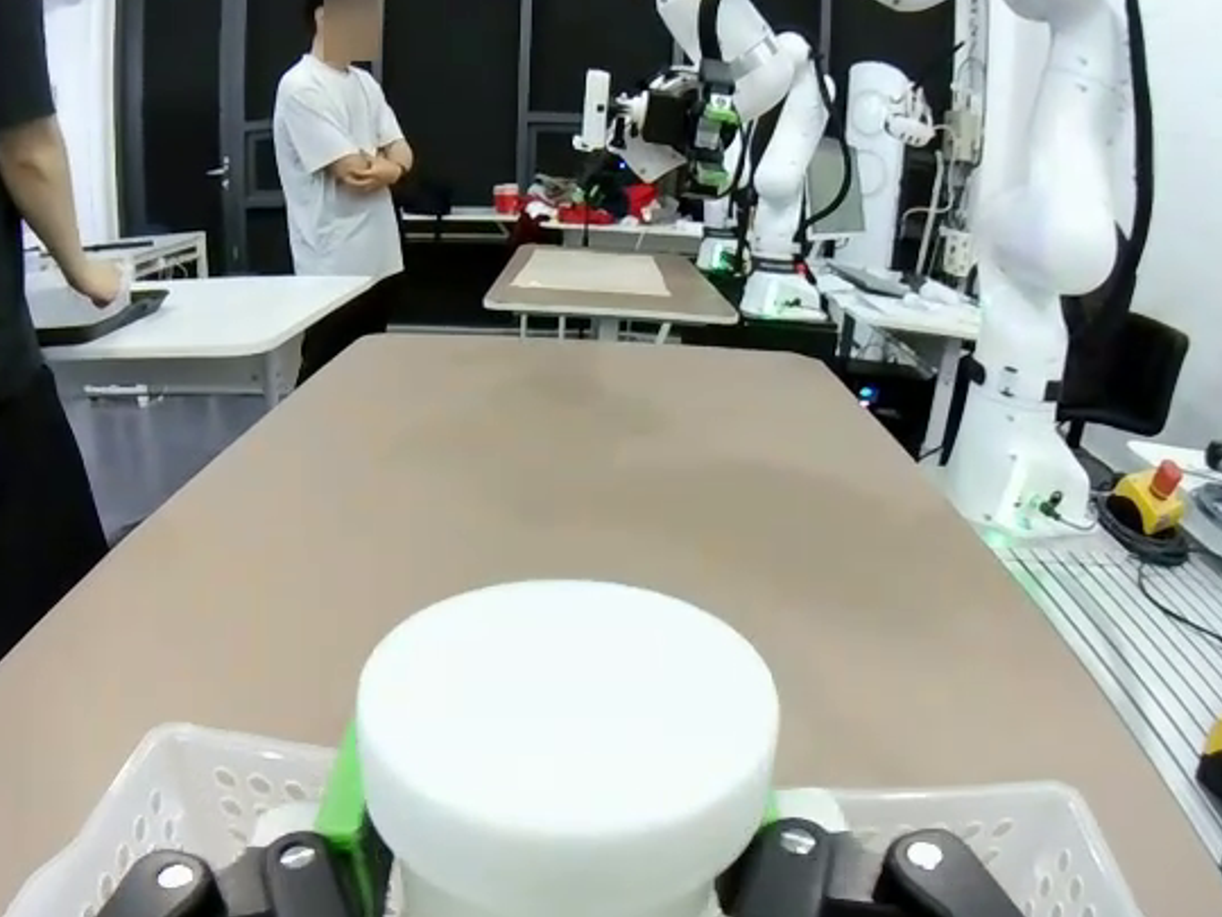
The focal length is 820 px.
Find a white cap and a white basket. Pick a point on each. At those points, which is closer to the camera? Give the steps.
White cap: at (566, 739), depth ≈ 9.0 cm
White basket: at (195, 789), depth ≈ 22.2 cm
Compare the depths: 9.0 < 22.2
Answer: white cap
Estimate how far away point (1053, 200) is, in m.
0.668
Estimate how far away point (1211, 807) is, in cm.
44.9
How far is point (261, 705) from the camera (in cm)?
35.0
